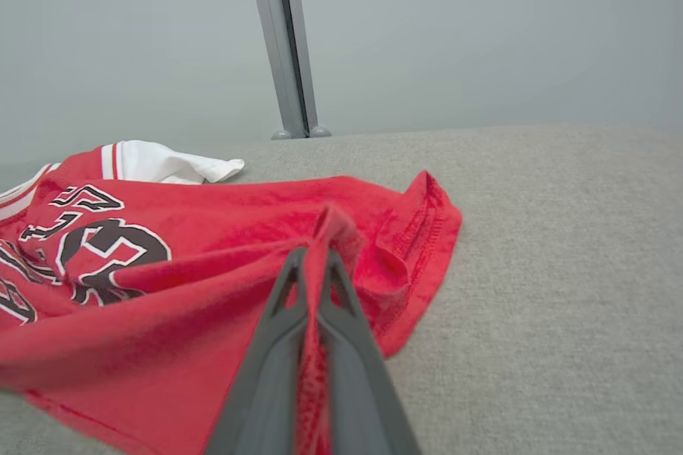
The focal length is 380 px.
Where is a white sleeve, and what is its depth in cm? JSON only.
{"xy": [138, 160], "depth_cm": 31.2}
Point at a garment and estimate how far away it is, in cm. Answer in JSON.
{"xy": [90, 278], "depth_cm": 20.1}
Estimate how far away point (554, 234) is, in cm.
22.5
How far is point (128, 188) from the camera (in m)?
0.267
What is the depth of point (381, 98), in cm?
62.3
